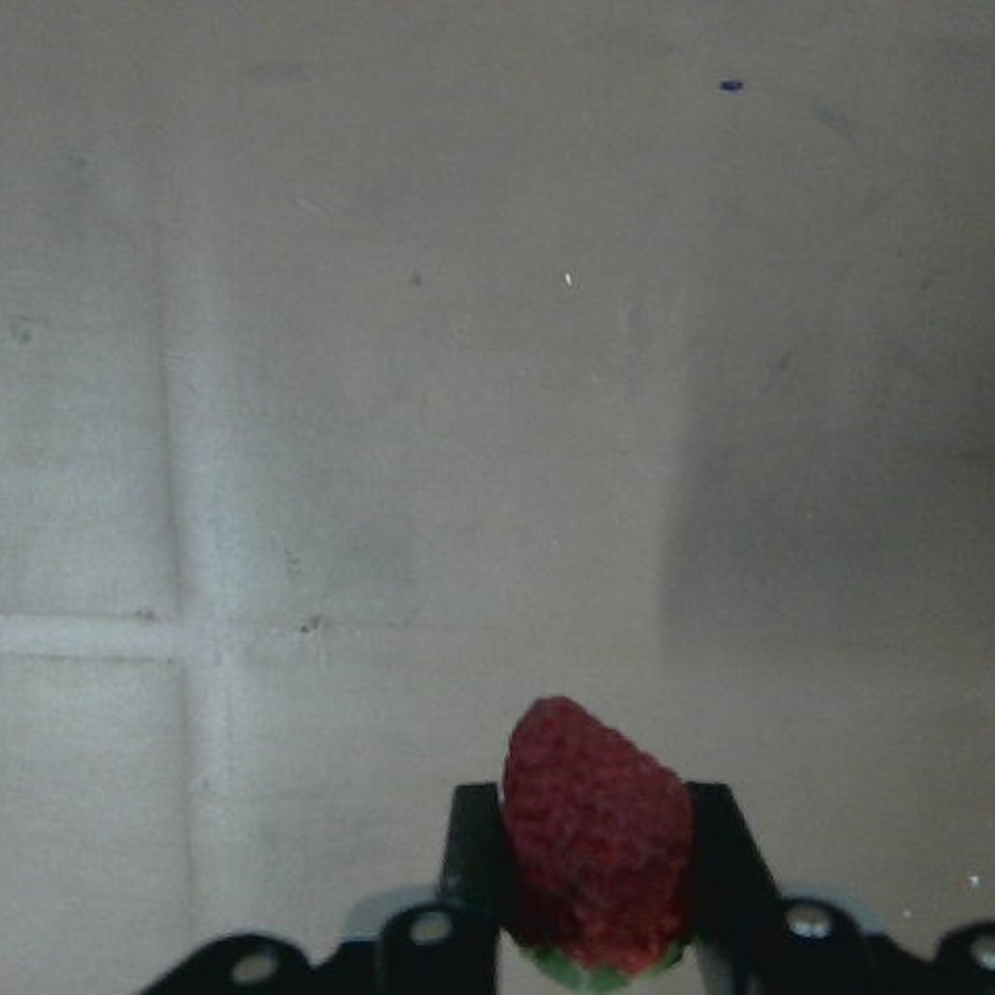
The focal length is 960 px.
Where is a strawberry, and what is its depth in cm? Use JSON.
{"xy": [595, 813], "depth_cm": 13.4}
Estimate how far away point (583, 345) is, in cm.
19.7
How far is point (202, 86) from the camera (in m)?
0.188
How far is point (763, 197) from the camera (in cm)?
19.0
